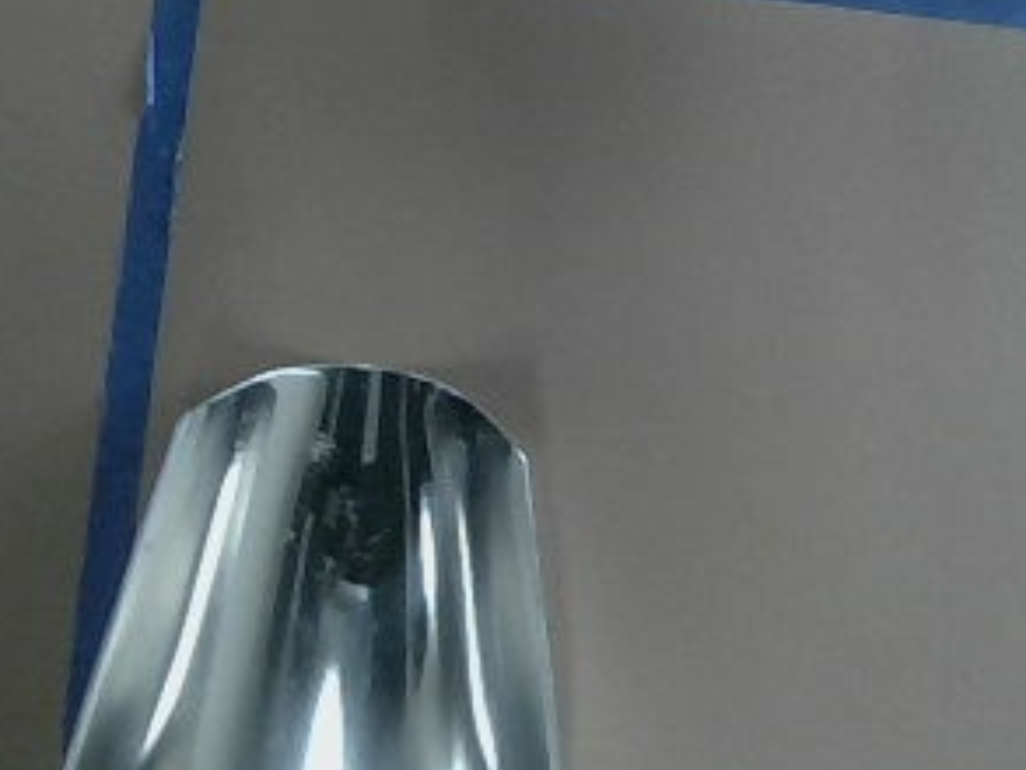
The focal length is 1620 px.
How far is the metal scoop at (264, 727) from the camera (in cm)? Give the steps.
Actual size: about 9.2 cm
Edges: (78, 727), (555, 727)
Apparent size = 555 - 78 = 477 px
Depth = focal length * actual size / apparent size = 1620 * 9.2 / 477 = 31.2 cm
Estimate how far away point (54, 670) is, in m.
0.34
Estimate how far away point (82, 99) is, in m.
0.34
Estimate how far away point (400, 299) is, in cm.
34.5
